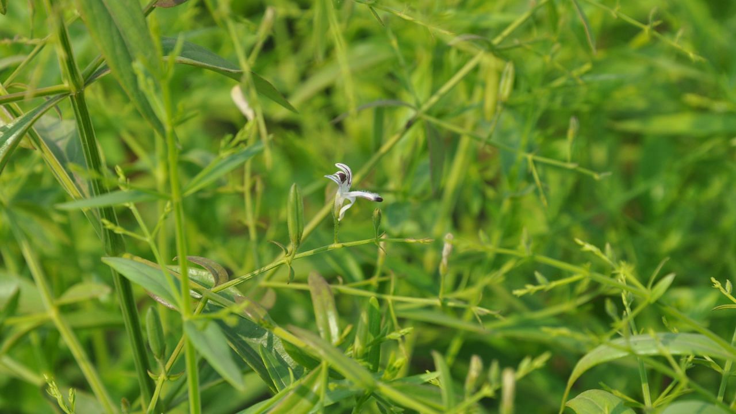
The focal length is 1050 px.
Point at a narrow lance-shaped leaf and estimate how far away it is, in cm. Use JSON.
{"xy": [112, 199], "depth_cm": 23.7}
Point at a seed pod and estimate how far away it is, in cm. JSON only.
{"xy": [295, 217], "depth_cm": 27.7}
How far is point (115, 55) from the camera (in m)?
0.251
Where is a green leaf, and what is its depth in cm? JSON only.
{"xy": [223, 68], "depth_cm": 28.1}
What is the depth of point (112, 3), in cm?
25.5
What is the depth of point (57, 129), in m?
0.333
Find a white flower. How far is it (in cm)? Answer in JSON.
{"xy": [346, 191], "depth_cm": 29.3}
